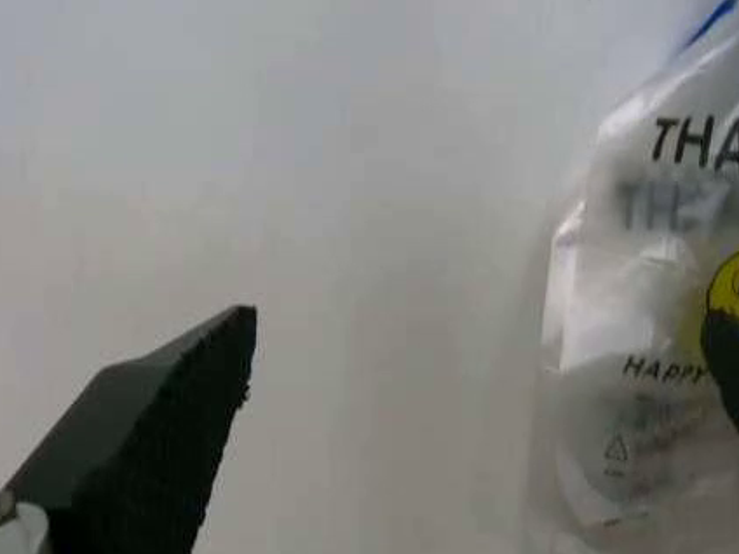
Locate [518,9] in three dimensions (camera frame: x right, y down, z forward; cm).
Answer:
(12.0, -16.0, 45.2)

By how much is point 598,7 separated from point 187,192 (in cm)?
36.7

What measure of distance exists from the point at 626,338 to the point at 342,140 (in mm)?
269

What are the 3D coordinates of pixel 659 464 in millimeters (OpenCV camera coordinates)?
(251, 121, 460)

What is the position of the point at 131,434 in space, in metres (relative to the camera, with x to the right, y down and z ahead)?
(-0.033, 0.017, 0.082)

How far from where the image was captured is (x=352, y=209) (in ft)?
1.660

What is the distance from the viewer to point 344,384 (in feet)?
1.777

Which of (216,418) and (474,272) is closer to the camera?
(216,418)

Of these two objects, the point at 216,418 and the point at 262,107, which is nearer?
the point at 216,418

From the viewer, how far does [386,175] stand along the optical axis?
0.495m

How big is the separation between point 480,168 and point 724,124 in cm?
19.3

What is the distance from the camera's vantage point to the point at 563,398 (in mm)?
459

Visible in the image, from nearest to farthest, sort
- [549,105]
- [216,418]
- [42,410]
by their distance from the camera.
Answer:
[216,418], [549,105], [42,410]

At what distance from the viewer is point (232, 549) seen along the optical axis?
0.595 metres

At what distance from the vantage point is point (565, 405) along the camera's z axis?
46.0cm

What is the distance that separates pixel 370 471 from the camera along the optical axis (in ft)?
1.824

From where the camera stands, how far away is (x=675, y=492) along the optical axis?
471 mm

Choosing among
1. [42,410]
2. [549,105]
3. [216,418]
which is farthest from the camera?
[42,410]

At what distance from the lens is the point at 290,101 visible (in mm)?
495

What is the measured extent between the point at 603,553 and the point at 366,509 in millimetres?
234

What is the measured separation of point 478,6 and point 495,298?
18.5 cm

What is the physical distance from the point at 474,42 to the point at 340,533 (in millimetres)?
375
